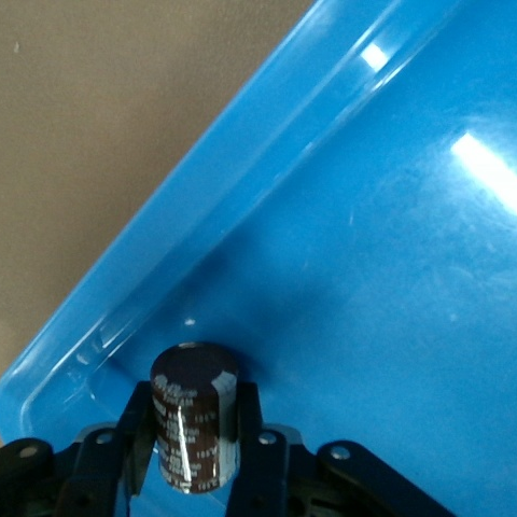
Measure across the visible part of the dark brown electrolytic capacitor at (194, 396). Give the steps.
Actual size ~ 5.2 cm
Edge pixels: (194, 344), (194, 493)
Size in the image = 493 - 344 = 149 px
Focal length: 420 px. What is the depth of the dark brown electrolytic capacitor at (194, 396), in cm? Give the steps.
Distance from the camera = focal length * actual size / size in the image = 420 * 5.2 / 149 = 14.7 cm
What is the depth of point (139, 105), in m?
0.130
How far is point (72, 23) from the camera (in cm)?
12.5
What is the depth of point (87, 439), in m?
0.117
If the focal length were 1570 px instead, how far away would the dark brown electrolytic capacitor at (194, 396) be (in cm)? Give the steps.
Distance from the camera = focal length * actual size / size in the image = 1570 * 5.2 / 149 = 54.8 cm
